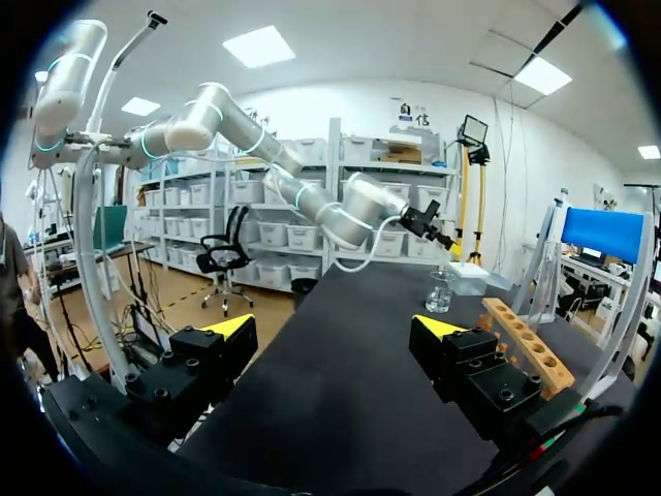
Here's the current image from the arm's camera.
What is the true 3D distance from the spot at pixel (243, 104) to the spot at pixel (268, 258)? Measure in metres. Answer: approx. 2.2 m
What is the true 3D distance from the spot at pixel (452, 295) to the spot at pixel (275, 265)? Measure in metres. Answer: approx. 1.9 m
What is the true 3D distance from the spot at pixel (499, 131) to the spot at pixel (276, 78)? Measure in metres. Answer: approx. 2.9 m
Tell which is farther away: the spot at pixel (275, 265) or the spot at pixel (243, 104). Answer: the spot at pixel (243, 104)
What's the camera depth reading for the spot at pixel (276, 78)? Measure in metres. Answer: approx. 2.2 m
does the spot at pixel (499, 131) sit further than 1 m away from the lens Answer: yes
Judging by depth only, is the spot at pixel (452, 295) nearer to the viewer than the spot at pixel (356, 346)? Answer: no
